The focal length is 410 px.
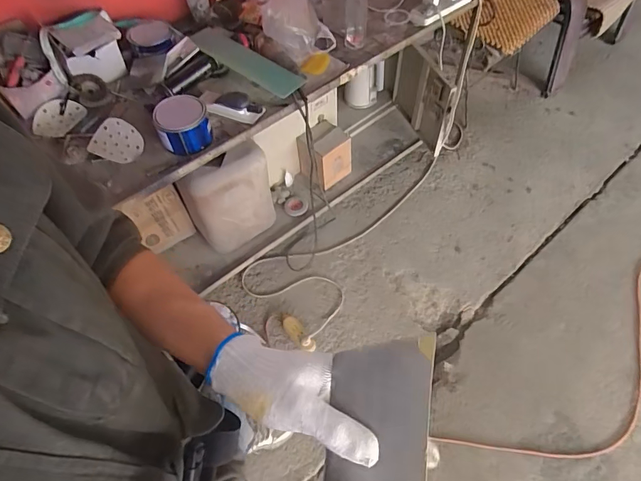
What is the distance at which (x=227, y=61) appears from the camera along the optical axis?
3.815 ft

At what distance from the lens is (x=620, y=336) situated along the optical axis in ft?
4.72

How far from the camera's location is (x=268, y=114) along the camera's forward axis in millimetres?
1142

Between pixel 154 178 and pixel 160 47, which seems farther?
pixel 160 47

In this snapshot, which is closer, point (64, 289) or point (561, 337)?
point (64, 289)

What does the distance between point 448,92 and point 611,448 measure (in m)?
1.27

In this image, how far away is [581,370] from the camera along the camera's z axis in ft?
4.50

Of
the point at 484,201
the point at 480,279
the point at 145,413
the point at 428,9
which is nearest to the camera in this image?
the point at 145,413

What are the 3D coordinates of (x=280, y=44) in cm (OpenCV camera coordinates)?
(-12.3, -59.5, 123.0)

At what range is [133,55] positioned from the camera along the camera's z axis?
1.22 m

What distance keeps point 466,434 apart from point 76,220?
1348 mm

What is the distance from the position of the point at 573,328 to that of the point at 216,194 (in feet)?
4.40

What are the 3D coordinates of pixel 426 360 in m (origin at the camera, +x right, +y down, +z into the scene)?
(0.075, 0.085, 0.288)

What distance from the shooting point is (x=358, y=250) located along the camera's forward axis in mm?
1705

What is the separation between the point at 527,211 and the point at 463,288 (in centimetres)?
48.7

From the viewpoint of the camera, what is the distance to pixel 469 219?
1.77 metres

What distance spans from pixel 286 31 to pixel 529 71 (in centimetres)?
181.1

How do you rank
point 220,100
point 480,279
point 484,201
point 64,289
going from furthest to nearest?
1. point 484,201
2. point 480,279
3. point 220,100
4. point 64,289

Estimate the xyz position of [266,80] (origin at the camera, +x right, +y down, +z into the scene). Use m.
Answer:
(-0.153, -0.450, 1.143)

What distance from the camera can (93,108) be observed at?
1.15 m

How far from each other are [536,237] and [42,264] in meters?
1.82

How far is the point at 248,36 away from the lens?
50.20 inches

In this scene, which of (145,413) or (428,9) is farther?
(428,9)
